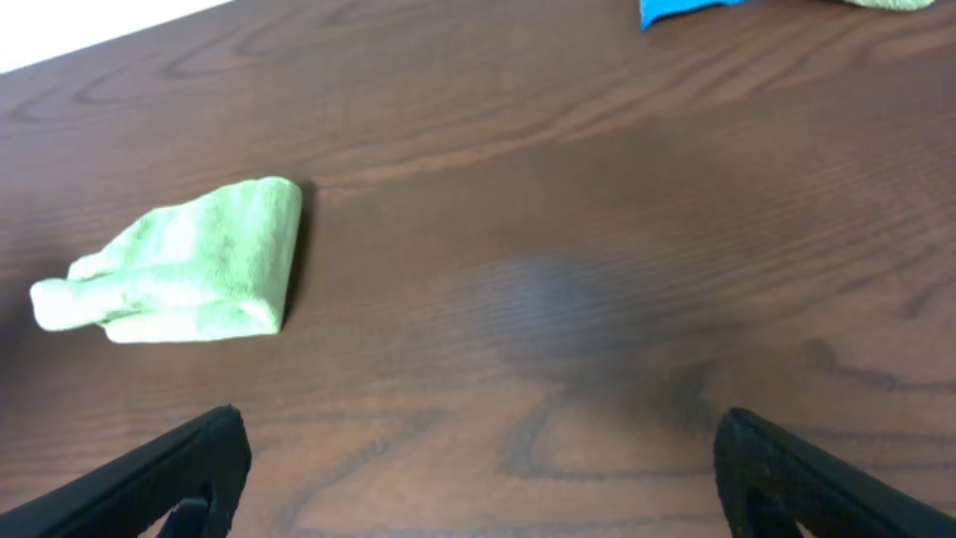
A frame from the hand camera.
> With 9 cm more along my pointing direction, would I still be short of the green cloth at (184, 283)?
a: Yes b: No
a
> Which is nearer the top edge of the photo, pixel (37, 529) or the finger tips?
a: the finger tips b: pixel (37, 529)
a
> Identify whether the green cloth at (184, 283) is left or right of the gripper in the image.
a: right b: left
b
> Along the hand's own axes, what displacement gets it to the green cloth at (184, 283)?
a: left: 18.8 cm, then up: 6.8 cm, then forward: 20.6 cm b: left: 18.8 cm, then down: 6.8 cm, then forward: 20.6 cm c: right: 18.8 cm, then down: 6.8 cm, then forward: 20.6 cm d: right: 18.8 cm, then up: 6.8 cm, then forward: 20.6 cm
b
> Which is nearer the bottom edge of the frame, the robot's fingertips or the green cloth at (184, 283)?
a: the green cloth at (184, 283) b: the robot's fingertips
b
